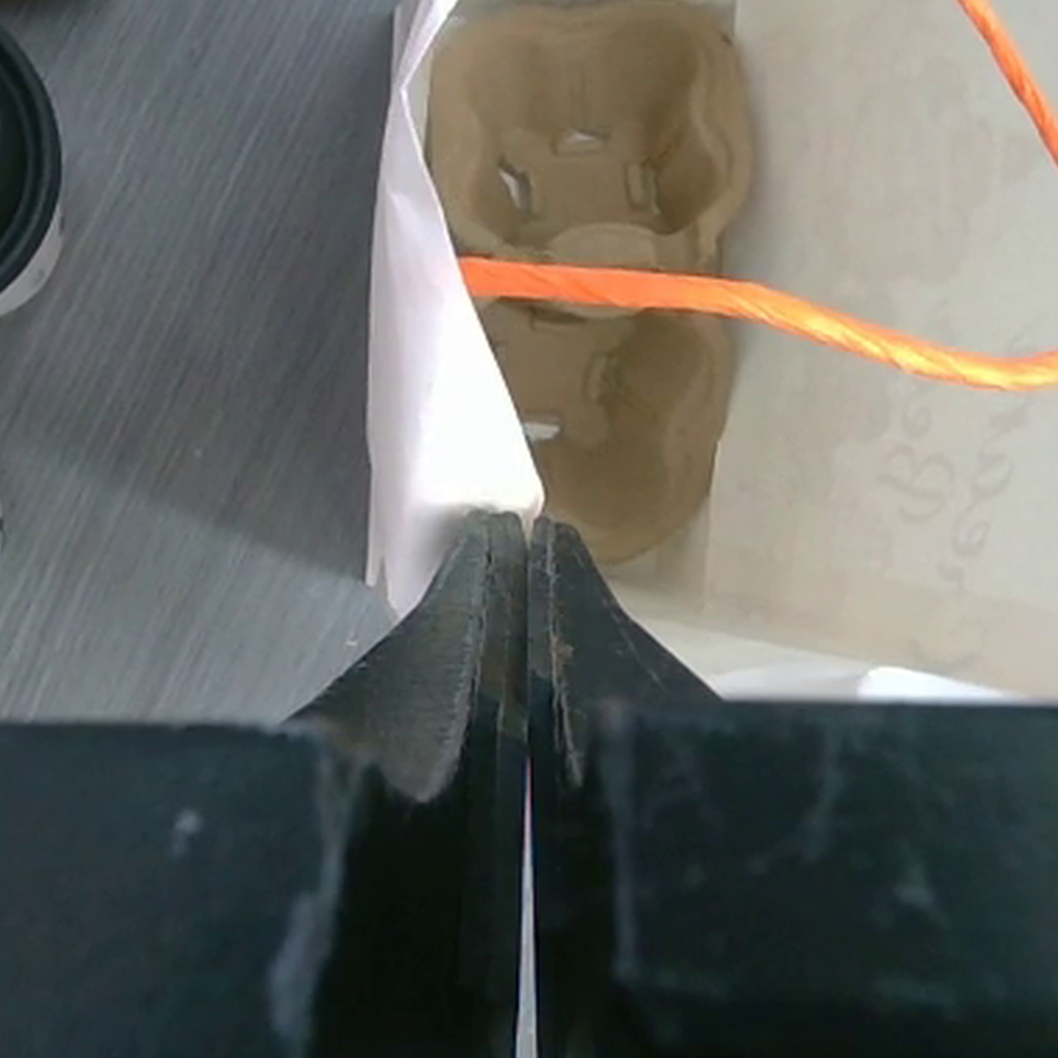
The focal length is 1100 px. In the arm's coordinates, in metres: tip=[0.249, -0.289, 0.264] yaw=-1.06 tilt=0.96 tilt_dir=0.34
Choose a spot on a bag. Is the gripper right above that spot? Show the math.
Bag: pixel (1037, 537)
Spot straight below the gripper: (357, 492)
Offset right in the picture ~ 0.123 m
Offset up in the picture ~ -0.005 m
Picture right, in the arm's axes = (cos(yaw), sin(yaw)) = (cos(-1.06), sin(-1.06)) = (0.489, -0.872)
Picture up, in the arm's axes = (-sin(yaw), cos(yaw)) = (0.872, 0.489)
Move = offset right * picture right + offset up * picture up = 0.123 * (0.489, -0.872) + (-0.005) * (0.872, 0.489) = (0.056, -0.110) m
New position = tip + move = (0.249, -0.289) + (0.056, -0.110) = (0.305, -0.399) m
Length of the move = sqrt(0.056**2 + (-0.110)**2) = 0.123 m
Lined up (within 0.02 m)? 0.123 >= 0.02, so no
